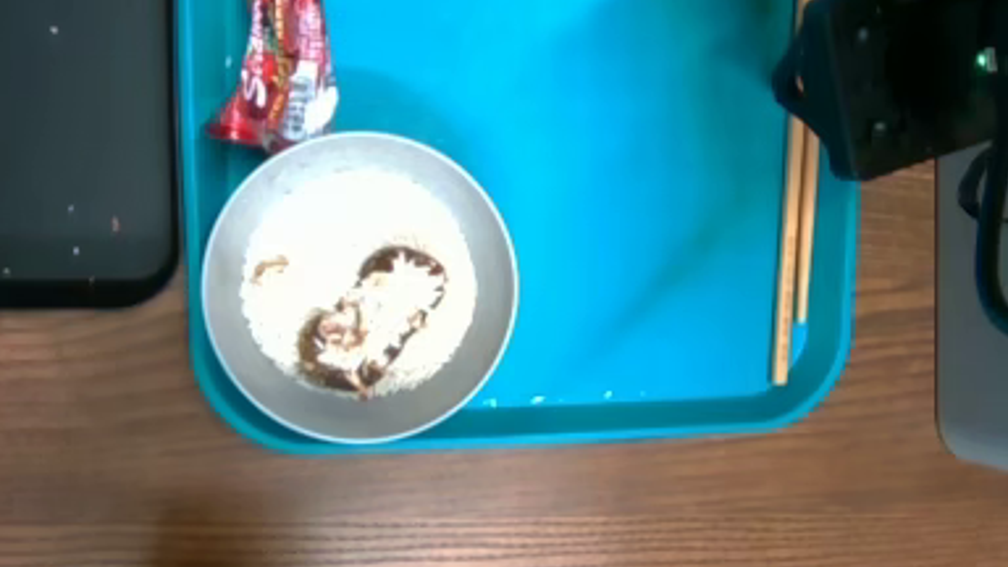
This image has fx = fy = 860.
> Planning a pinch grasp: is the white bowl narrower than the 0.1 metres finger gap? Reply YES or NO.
NO.
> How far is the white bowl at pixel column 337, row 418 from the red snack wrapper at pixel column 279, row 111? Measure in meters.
0.125 metres.
